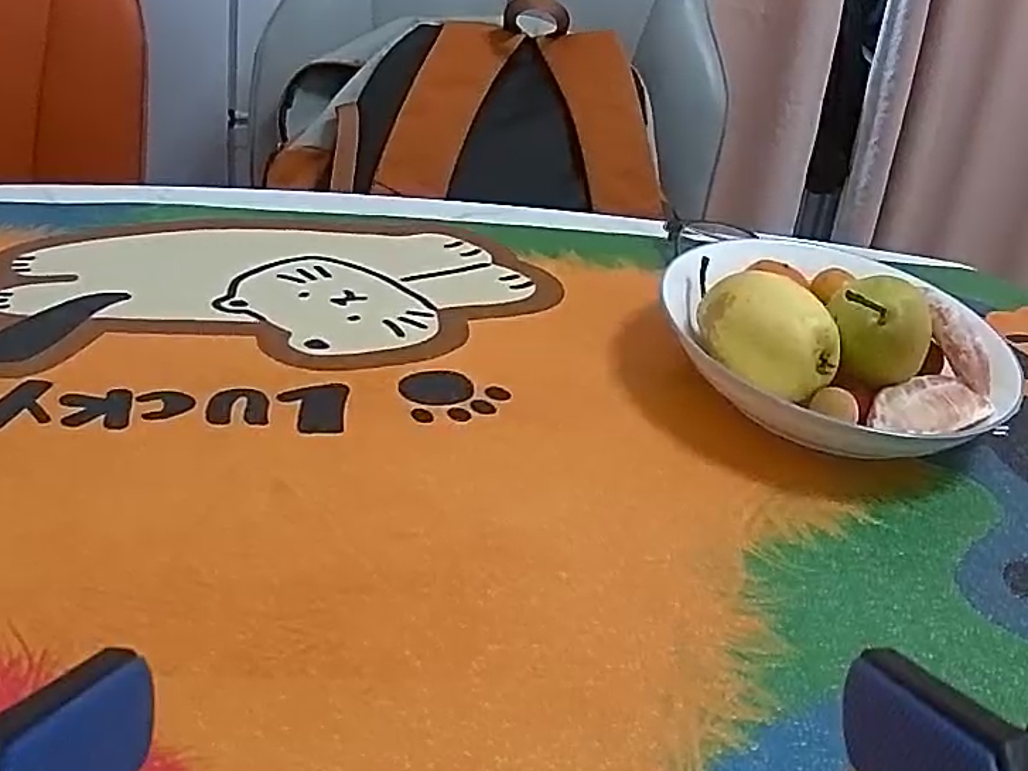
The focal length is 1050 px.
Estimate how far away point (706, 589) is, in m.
0.418
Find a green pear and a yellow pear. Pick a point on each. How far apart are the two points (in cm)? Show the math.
Green pear: pixel (883, 327), depth ≈ 49.7 cm
Yellow pear: pixel (768, 327), depth ≈ 49.7 cm
Gap across the image ≈ 6.0 cm
Depth gap = 49.7 - 49.7 = 0.0 cm
Total distance = √(gap across the image² + depth gap²) = √(6.0² + 0.0²) = 6.0 cm
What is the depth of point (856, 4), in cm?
181.6
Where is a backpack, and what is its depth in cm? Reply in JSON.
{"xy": [497, 116], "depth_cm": 93.0}
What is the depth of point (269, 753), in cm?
32.5
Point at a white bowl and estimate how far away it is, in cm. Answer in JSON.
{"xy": [694, 335], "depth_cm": 53.0}
